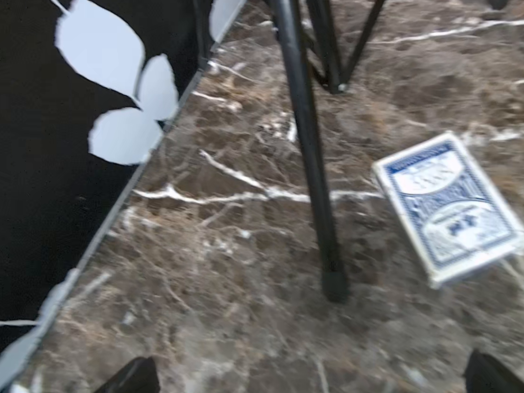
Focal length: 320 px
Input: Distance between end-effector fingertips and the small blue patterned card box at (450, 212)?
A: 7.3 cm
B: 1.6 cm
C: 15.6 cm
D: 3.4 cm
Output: C
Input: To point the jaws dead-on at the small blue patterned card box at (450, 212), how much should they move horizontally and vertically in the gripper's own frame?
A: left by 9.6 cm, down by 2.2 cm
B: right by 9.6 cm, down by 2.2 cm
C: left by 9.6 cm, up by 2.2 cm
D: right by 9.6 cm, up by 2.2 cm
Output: B
